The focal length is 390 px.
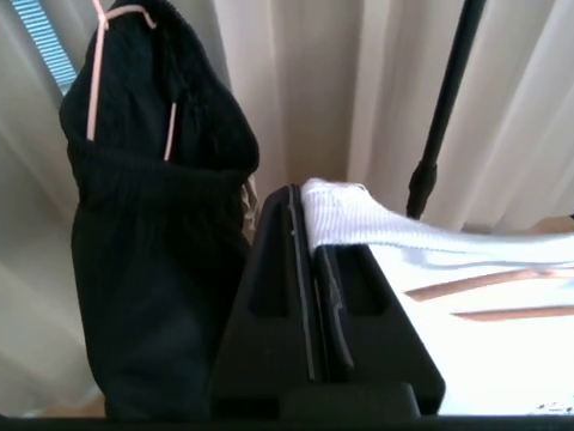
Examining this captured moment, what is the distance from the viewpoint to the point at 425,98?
0.752 meters

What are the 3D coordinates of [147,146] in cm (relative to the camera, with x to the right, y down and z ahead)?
(-13.5, -6.7, 37.2)

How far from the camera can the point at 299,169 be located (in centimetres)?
81.3

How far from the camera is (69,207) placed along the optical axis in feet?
2.099

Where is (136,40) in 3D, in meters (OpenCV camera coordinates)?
(-0.137, -0.160, 0.348)

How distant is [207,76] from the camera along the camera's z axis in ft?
1.303

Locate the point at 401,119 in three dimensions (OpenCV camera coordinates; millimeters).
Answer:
(226, -191, 778)

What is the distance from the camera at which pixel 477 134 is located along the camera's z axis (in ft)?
2.768

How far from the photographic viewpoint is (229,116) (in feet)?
1.338

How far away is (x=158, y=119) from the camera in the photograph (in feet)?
1.262

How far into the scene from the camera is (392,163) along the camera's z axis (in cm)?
87.2

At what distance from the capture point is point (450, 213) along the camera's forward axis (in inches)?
41.60
